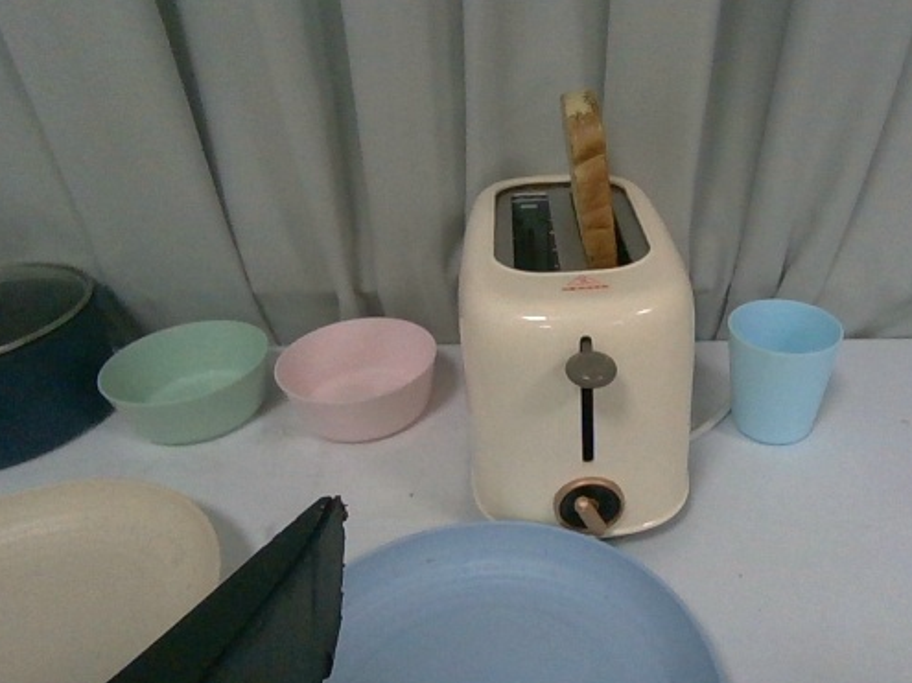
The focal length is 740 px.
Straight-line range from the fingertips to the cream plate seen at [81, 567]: 17.5 in.
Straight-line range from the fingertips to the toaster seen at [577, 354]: 10.3 in.
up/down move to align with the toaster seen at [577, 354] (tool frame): 4.7 in down.
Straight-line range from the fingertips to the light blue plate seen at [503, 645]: 12.1 in.
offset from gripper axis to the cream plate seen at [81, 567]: 11.2 in left, 10.2 in down.
